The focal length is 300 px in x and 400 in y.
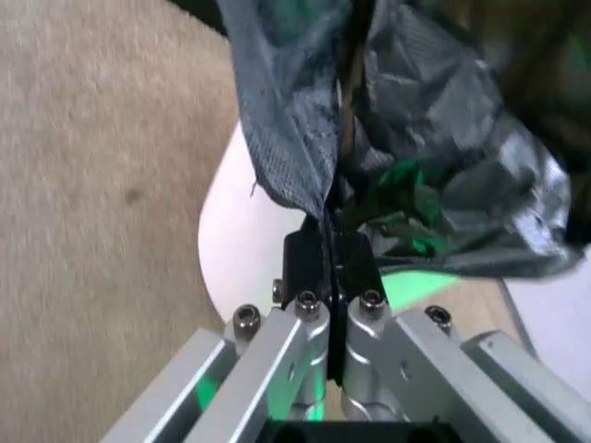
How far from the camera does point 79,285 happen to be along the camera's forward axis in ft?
0.892

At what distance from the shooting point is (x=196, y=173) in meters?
0.403

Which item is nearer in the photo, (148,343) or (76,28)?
(148,343)

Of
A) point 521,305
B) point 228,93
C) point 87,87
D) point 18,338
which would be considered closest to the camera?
point 18,338

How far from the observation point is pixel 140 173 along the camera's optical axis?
0.353 metres

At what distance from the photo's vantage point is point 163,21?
0.476 m

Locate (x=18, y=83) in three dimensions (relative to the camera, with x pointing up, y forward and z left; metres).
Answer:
(0.108, 0.307, 0.286)

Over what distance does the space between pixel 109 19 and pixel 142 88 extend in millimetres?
92

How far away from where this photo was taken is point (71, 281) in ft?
0.883

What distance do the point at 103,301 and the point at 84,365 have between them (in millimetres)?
46

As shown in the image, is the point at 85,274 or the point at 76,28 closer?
the point at 85,274

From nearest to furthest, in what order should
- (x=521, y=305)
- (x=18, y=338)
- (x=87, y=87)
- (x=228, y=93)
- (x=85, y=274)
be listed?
(x=18, y=338) < (x=85, y=274) < (x=87, y=87) < (x=228, y=93) < (x=521, y=305)

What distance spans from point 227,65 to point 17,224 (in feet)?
1.204

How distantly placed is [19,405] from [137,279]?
0.112 meters

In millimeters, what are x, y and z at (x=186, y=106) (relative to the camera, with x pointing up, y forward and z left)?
(128, 439, 160)

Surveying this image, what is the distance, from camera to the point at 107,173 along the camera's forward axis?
0.329 m

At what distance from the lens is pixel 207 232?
13.46 inches

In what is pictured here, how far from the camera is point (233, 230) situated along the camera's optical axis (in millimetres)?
300

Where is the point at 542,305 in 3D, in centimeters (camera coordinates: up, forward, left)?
(-17.1, 82.4, -68.3)

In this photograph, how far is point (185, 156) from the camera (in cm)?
40.3

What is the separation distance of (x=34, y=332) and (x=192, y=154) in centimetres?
23.1

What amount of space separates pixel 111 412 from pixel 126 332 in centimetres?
5.2

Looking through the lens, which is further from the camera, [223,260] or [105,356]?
[223,260]
